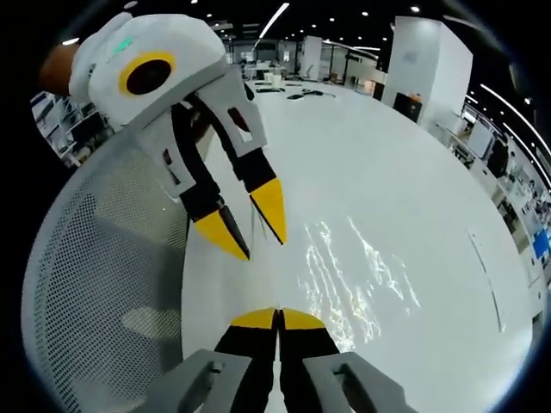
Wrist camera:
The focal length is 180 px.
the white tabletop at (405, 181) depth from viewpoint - 34.2 centimetres
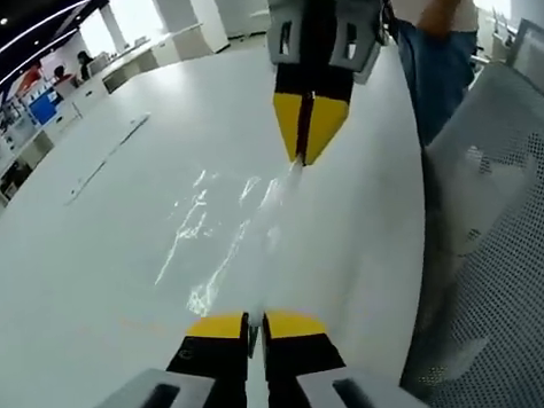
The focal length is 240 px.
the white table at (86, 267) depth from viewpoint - 26.2 centimetres
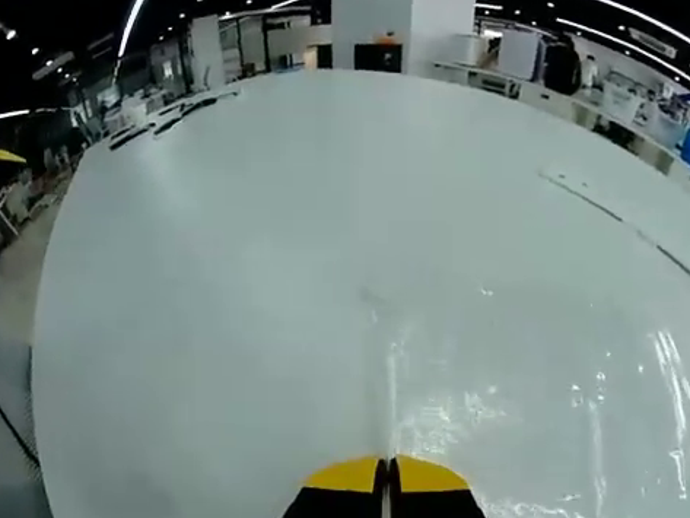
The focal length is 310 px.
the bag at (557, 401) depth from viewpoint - 12.2 centimetres
